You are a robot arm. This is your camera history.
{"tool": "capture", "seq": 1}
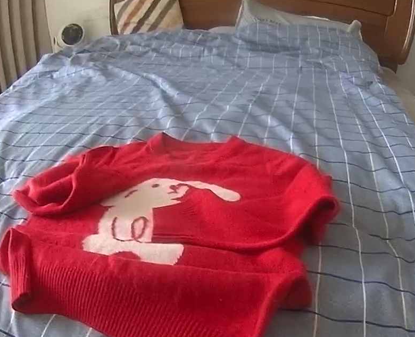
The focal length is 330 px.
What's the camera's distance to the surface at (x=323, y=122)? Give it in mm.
667

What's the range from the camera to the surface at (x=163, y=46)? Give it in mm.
1366

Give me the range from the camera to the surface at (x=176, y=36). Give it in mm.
1463

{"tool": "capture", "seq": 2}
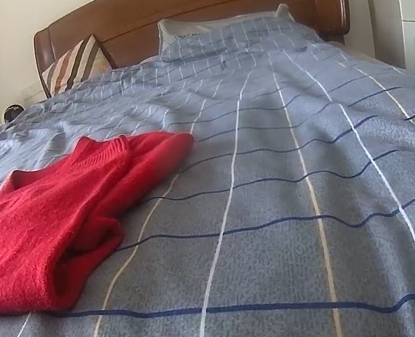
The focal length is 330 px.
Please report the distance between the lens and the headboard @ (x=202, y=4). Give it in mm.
1586

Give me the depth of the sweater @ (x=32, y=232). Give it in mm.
178

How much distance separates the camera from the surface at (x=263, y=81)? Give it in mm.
481

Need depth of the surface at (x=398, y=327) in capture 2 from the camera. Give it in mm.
84

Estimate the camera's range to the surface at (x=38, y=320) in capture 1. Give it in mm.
270

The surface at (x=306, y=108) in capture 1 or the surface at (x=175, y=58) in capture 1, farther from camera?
surface at (x=175, y=58) in capture 1

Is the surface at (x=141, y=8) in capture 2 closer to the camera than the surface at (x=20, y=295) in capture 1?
no

